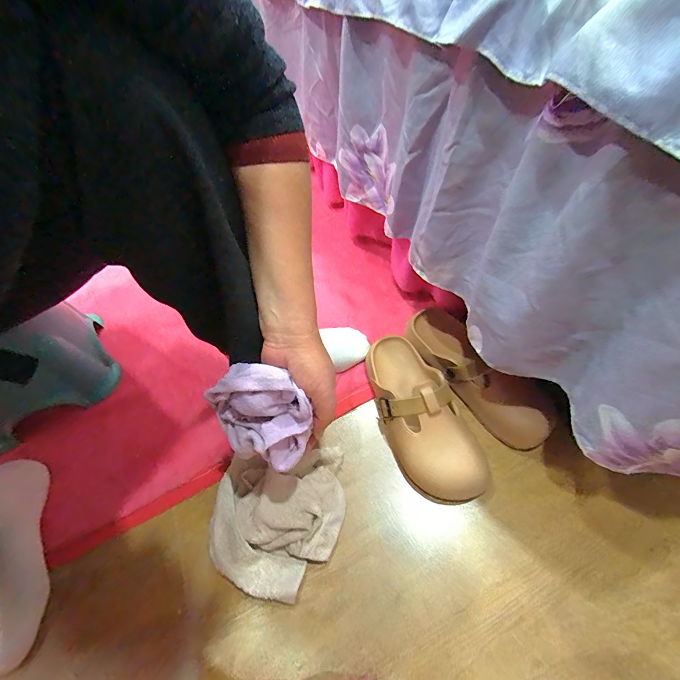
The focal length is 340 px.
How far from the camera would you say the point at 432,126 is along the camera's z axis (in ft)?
1.284

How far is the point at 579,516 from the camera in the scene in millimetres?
426

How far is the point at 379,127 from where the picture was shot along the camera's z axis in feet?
1.621

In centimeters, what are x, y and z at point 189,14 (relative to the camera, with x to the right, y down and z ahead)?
(-9.6, -20.8, 21.7)

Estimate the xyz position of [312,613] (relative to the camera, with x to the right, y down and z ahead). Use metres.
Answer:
(-0.032, 0.314, 0.390)

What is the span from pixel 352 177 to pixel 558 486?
55.4 cm

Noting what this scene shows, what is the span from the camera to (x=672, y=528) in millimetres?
402

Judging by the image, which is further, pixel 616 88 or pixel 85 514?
pixel 85 514

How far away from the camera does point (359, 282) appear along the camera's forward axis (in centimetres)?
67.7

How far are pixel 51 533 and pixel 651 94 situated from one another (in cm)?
71.6

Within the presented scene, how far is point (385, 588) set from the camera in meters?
0.402

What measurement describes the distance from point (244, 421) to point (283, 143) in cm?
26.5

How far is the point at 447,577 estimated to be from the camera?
0.404 m

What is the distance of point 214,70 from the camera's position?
9.60 inches

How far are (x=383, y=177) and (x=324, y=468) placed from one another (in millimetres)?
450

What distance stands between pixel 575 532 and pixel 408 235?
0.454 m

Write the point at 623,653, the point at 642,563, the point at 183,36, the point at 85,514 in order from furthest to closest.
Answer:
the point at 85,514 → the point at 642,563 → the point at 623,653 → the point at 183,36

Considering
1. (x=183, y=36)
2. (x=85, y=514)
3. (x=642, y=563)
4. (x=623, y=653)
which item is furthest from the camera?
(x=85, y=514)

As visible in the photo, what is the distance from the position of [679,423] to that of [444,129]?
1.099 feet

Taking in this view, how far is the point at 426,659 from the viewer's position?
361mm

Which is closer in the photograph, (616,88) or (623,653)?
(616,88)

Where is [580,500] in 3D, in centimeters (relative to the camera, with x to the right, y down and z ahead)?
(30.7, 20.5, 43.3)

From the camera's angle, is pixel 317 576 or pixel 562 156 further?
pixel 317 576
